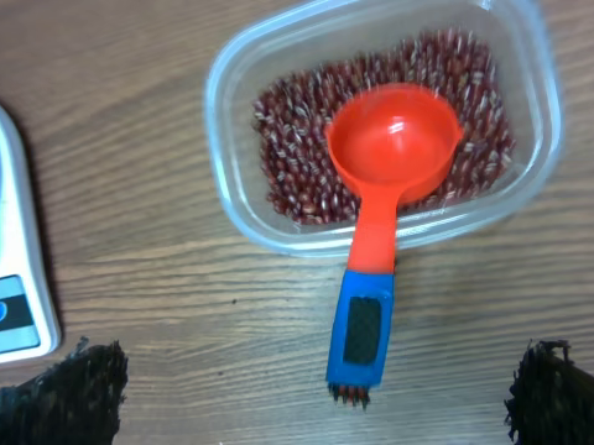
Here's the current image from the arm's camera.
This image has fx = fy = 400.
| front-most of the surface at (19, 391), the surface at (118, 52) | surface at (19, 391) |
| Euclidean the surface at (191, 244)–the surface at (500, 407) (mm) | 224 |
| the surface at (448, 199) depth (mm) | 209 |
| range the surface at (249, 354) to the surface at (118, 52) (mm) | 239 |
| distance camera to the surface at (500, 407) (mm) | 230 |
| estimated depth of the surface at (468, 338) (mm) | 235 |
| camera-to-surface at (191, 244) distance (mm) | 287 |
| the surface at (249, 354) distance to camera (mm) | 275 |
